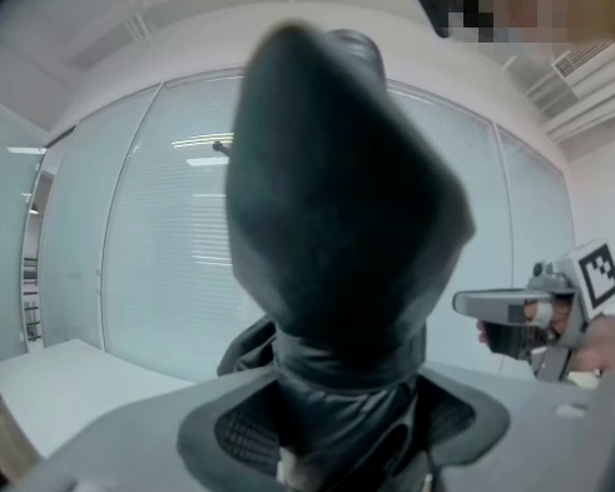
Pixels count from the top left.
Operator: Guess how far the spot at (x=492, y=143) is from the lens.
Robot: 98.4 centimetres
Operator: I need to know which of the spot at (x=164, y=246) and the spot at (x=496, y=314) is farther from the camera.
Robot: the spot at (x=164, y=246)
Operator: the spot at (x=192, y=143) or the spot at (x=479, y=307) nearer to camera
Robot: the spot at (x=479, y=307)
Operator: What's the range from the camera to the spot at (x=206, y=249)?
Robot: 88.0 centimetres
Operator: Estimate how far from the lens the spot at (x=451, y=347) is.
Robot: 74.6 centimetres
